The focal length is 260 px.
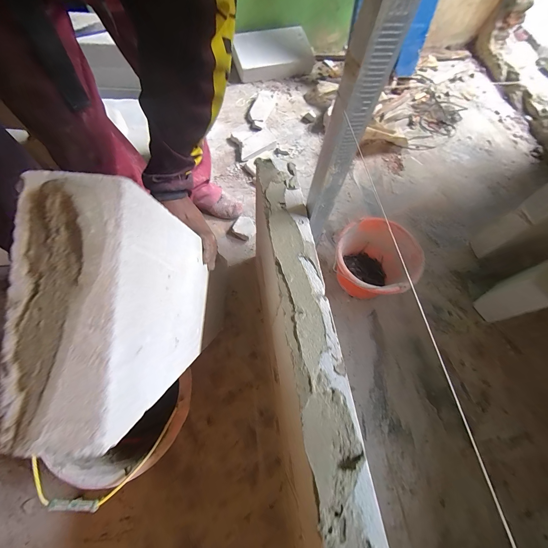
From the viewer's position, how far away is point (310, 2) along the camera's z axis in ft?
4.097

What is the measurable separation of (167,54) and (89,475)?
68.1 centimetres

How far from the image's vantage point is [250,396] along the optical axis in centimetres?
71.2

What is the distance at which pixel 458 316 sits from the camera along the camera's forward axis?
0.851 m

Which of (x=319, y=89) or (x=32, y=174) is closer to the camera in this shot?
(x=32, y=174)

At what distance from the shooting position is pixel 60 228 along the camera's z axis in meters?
0.176

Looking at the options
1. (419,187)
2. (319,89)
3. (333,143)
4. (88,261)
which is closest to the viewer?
(88,261)

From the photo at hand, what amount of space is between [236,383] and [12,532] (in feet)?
1.840

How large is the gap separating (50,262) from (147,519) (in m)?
0.726

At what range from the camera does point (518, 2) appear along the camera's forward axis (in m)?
1.410

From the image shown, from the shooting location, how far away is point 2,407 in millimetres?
176

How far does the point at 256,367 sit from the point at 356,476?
18.00 inches

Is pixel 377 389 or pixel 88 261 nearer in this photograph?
pixel 88 261

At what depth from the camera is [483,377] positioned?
77.5cm

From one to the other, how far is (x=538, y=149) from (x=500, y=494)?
1.444 m

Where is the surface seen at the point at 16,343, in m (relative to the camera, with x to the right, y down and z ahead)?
(-0.175, 0.047, 0.178)

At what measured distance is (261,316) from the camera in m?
0.807

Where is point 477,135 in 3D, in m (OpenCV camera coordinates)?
(1.000, -0.684, 1.293)

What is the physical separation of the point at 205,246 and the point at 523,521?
102.0 cm

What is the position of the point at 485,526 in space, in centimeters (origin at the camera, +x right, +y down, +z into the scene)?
(51.2, 61.1, 63.7)

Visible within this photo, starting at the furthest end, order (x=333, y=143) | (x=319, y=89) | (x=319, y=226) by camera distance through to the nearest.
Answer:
(x=319, y=89) → (x=319, y=226) → (x=333, y=143)

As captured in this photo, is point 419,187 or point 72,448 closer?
point 72,448

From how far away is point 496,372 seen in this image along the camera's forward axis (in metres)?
0.781
